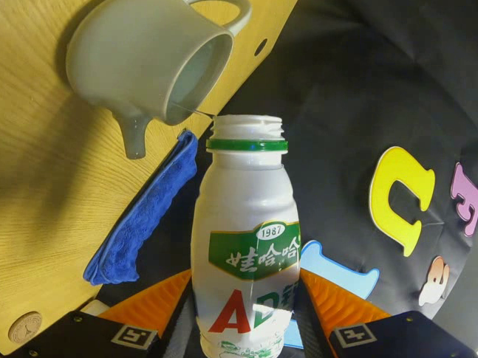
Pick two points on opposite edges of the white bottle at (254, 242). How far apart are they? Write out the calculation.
Physical span ≈ 5.1 cm
Endpoints: (191, 242), (301, 242)
Span in the image = 301 − 191 = 110 px
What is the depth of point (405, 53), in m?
0.542
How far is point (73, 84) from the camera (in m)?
0.073
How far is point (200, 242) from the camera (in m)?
0.102
